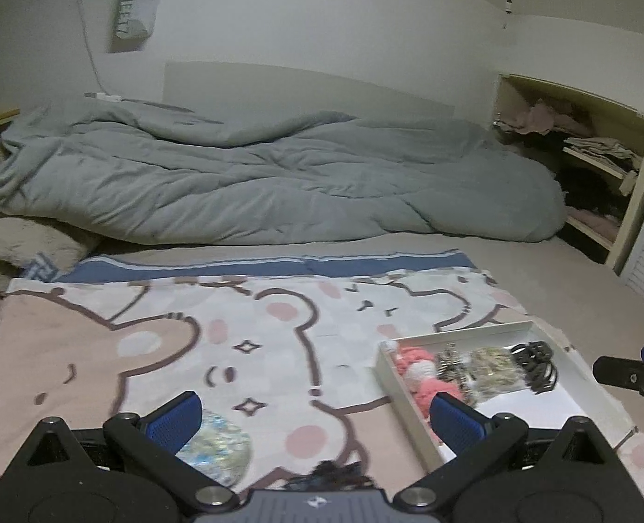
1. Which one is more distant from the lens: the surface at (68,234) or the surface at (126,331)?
the surface at (68,234)
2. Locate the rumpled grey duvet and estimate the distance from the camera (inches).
(270,179), 32.8 inches
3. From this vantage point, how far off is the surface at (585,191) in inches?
46.2 inches
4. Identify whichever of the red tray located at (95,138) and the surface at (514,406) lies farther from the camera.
I don't see any red tray in this image.
